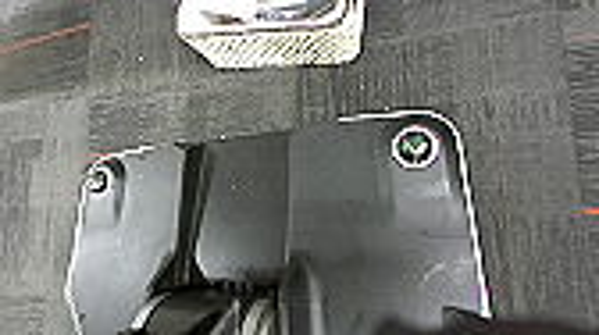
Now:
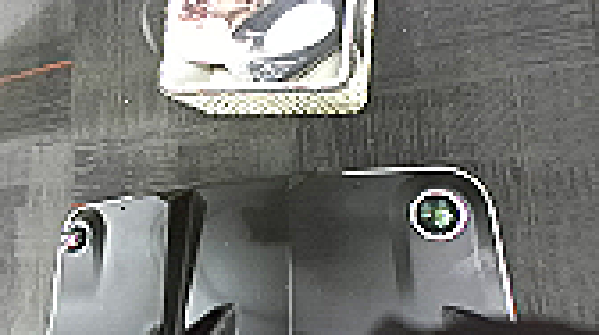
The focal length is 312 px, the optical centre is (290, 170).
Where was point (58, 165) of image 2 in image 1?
[74, 119]
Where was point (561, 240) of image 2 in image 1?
[524, 166]
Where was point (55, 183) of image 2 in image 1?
[70, 136]
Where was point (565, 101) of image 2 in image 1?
[530, 47]
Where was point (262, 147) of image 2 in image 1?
[265, 97]
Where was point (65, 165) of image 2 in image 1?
[81, 119]
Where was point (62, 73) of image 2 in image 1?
[81, 35]
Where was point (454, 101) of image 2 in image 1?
[436, 50]
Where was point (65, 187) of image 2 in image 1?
[80, 139]
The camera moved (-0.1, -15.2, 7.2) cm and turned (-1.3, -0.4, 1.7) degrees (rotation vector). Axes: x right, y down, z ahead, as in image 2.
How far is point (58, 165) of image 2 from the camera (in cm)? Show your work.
Match in image 1: (74, 119)
Lens distortion: small
With the camera's turn undone = (74, 119) rotated by (1.3, 0.4, -1.7) degrees = (75, 118)
Shift in y = 118 - 165 = -47 px
Pixels from centre = 118 - 170 = -52 px
Depth = (focal length * move down - pixels from centre * move ahead) / shift = (312 * (-15.2) - (-52) * 7.2) / (-47) = (-4742.4 - (-374.4)) / (-47) = -4368 / (-47) = 92.9 cm
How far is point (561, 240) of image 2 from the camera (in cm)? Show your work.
Match in image 1: (524, 166)
Lens distortion: small
With the camera's turn undone = (524, 166) rotated by (1.3, 0.4, -1.7) degrees = (527, 152)
Shift in y = 152 - 240 = -88 px
Pixels from centre = 152 - 170 = -18 px
Depth = (focal length * move down - pixels from centre * move ahead) / shift = (312 * (-15.2) - (-18) * 7.2) / (-88) = (-4742.4 - (-129.6)) / (-88) = -4612.8 / (-88) = 52.4 cm
